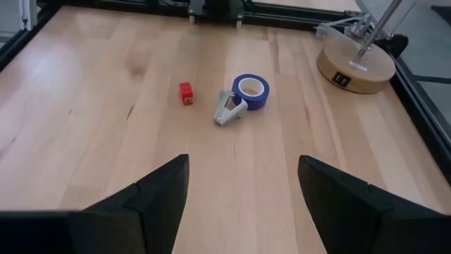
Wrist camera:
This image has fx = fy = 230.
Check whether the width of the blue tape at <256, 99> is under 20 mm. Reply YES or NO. NO
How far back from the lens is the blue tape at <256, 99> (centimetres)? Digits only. 36.0
